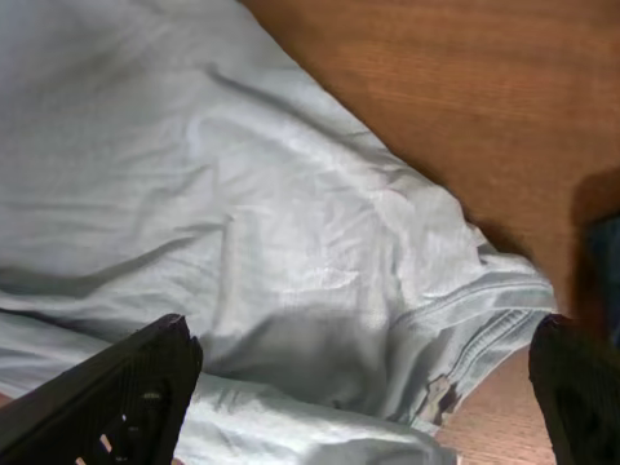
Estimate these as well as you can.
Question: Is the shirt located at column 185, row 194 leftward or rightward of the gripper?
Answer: Left, no doubt.

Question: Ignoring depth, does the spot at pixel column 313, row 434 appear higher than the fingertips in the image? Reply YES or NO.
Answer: NO.

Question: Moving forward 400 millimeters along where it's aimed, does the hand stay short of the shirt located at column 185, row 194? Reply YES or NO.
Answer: NO.

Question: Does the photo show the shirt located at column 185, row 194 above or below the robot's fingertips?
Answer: The shirt located at column 185, row 194 appears above the robot's fingertips in the photo.

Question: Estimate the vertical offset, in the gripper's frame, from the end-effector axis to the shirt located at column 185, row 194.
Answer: It's 25 millimeters down.

